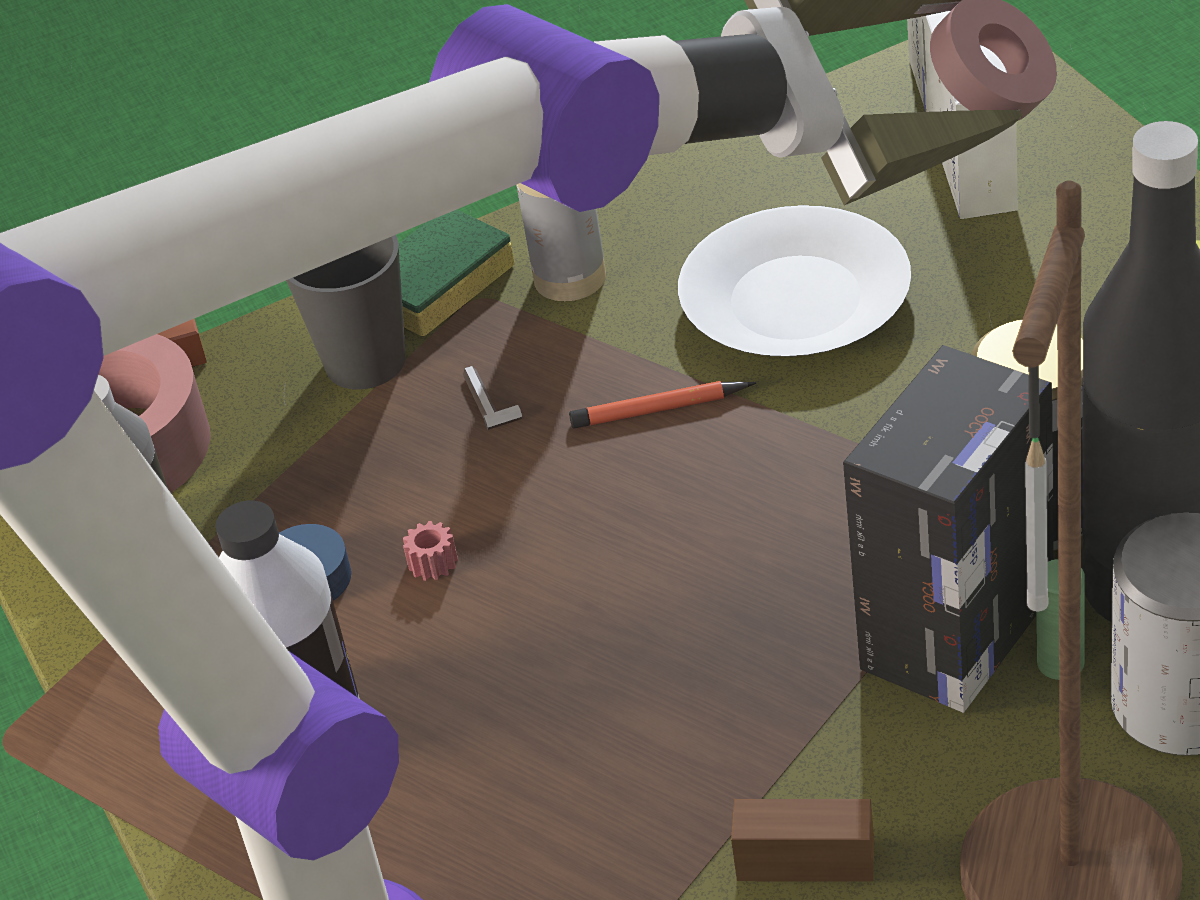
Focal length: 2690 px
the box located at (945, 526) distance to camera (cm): 133
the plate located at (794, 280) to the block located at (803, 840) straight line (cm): 47
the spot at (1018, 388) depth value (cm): 137
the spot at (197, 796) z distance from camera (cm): 144
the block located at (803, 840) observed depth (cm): 133
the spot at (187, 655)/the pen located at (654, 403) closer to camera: spot at (187, 655)
